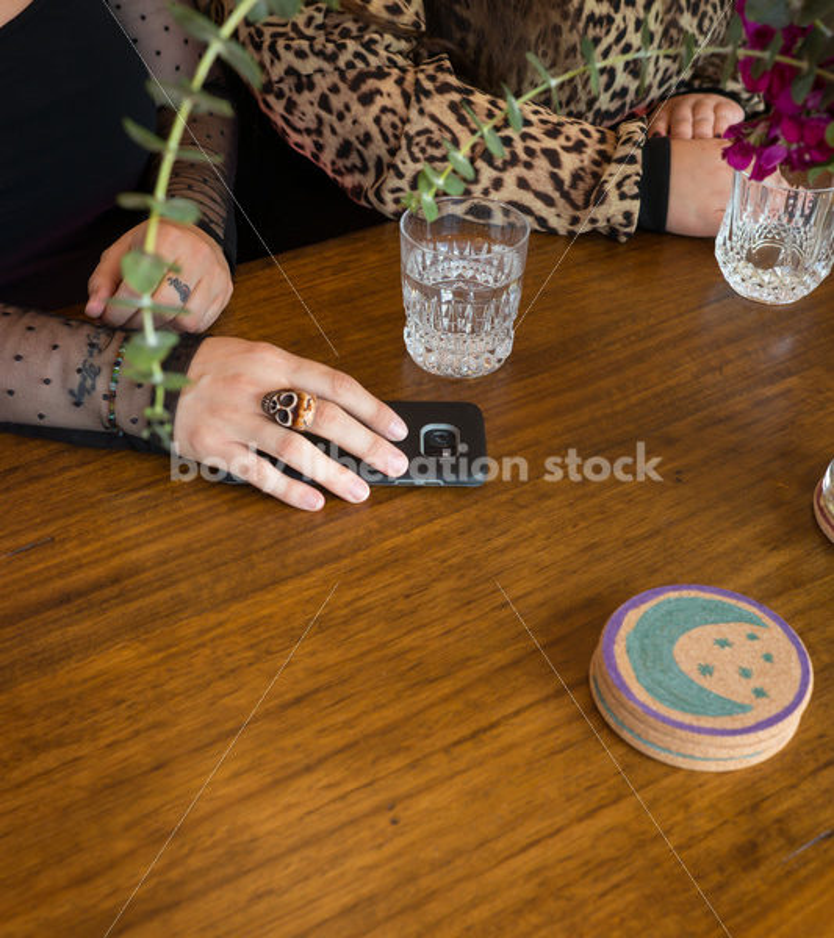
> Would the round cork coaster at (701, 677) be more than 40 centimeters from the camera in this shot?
Yes.
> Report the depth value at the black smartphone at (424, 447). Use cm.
Approximately 75.6 centimeters.
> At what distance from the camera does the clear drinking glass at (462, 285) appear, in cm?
Approximately 80.4 centimeters.
